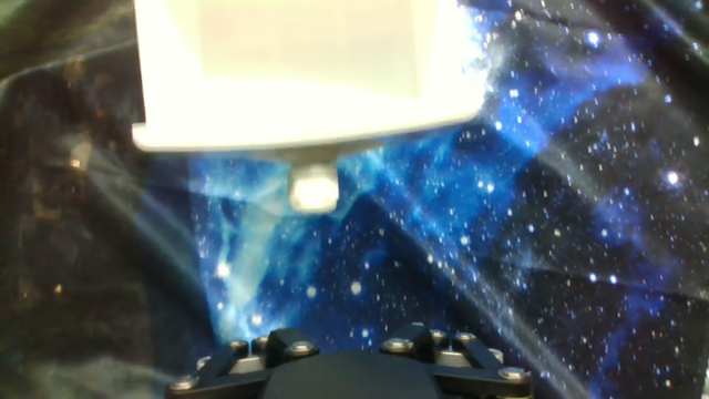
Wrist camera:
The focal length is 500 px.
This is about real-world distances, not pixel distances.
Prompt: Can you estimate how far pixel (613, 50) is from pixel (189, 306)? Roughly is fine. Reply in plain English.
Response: I'd say 17 inches.

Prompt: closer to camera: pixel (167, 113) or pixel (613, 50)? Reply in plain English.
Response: It looks like pixel (167, 113) is nearer.

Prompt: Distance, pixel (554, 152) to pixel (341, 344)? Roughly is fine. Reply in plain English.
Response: About 10 inches, straight-line.

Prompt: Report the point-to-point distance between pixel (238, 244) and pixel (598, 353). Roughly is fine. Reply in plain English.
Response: Just about 13 inches.

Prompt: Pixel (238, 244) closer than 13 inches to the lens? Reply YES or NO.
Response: NO

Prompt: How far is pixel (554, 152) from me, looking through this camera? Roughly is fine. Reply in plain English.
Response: I'd say 17 inches.

